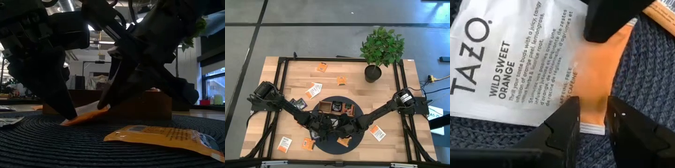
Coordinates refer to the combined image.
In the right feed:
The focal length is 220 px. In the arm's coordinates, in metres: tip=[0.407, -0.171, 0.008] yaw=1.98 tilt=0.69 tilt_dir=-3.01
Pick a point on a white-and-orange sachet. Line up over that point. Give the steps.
White-and-orange sachet: pixel (512, 53)
Where the gripper would land: (582, 108)
Offset right in the picture ≈ -0.038 m
Offset up in the picture ≈ 0.023 m
Picture right, in the arm's axes = (cos(yaw), sin(yaw)) = (cos(1.98), sin(1.98)) = (-0.398, 0.917)
Picture up, in the arm's axes = (-sin(yaw), cos(yaw)) = (-0.917, -0.398)
Move = offset right · picture right + offset up · picture up = -0.038 · (-0.398, 0.917) + 0.023 · (-0.917, -0.398) = (-0.006, -0.044) m
Goal = tip + move = (0.407, -0.171) + (-0.006, -0.044) = (0.401, -0.215) m
Length of the move = √((-0.006)² + (-0.044)²) = 0.044 m
Already lined up (within 0.02 m)? 0.044 ≥ 0.02, so no
